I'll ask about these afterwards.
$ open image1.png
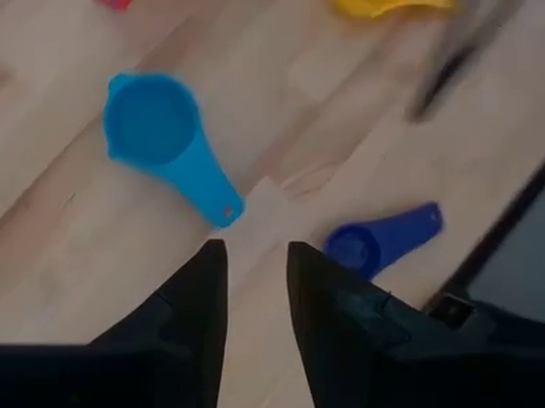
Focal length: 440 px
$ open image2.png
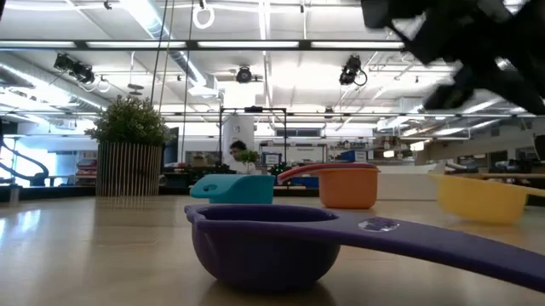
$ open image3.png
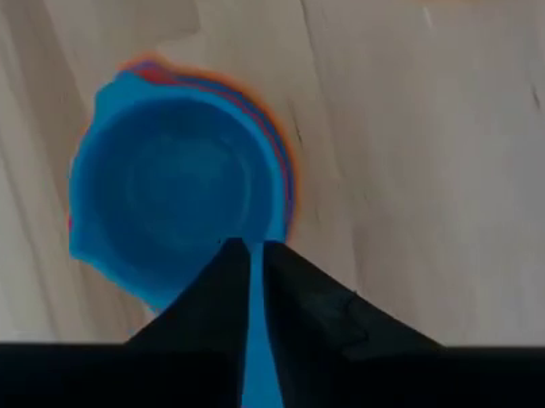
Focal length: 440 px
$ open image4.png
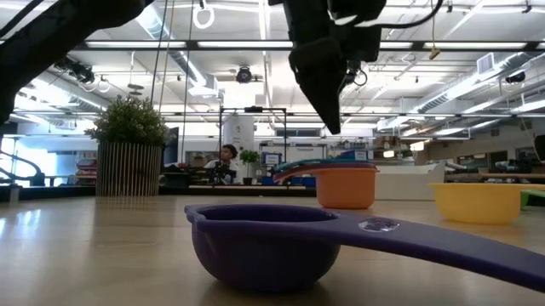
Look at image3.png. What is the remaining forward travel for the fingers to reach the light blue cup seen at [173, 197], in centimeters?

5.3 cm

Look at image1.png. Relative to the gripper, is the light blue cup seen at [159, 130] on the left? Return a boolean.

true

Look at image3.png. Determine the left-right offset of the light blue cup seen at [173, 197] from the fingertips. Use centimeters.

left by 2.8 cm

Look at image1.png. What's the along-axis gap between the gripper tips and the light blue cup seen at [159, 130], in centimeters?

24.6 cm

